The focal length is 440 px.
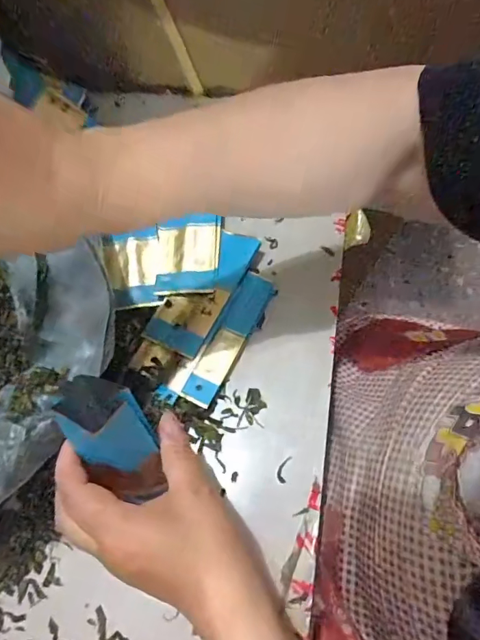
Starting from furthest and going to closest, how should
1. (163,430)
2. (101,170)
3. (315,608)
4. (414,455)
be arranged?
(315,608) → (414,455) → (163,430) → (101,170)

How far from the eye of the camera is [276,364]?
0.376 metres

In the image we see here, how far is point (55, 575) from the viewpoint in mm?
313

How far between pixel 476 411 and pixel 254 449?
0.524ft

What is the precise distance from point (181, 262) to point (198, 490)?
0.701 feet

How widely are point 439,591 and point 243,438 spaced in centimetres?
16.2

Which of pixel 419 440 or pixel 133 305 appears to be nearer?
pixel 419 440

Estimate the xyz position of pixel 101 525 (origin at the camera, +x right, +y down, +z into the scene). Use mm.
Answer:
(-74, 110, 230)

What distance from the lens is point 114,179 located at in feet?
0.812

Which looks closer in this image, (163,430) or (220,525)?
(220,525)

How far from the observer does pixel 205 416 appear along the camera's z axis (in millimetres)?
356

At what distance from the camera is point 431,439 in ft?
0.992

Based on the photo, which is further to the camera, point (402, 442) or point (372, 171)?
point (402, 442)

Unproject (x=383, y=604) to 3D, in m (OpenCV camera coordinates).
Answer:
(0.099, 0.196, 0.300)

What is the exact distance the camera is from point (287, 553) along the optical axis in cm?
31.2

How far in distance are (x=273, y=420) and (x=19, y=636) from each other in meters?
0.237

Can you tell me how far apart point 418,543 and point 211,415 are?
0.170m

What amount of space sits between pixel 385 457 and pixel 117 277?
0.275m

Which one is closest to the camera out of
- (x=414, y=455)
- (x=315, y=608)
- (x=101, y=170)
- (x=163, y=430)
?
(x=101, y=170)

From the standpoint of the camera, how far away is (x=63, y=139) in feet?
0.765

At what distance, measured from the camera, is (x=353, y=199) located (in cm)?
27.8

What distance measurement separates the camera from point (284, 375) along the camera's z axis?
1.220 feet

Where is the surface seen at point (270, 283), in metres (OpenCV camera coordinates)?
(0.027, -0.033, 0.400)
